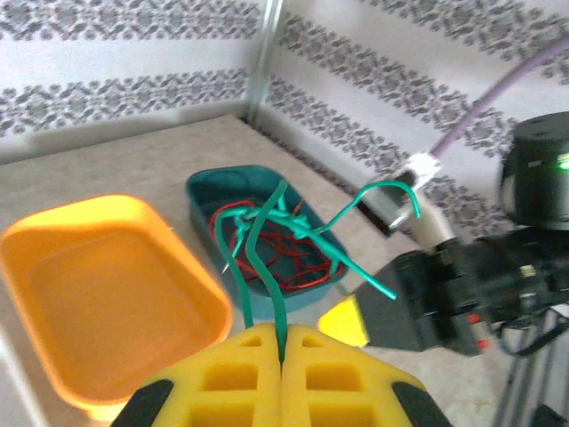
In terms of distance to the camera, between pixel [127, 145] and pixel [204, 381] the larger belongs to pixel [127, 145].
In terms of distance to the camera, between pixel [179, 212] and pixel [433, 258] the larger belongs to pixel [179, 212].
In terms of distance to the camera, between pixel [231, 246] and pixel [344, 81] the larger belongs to pixel [344, 81].
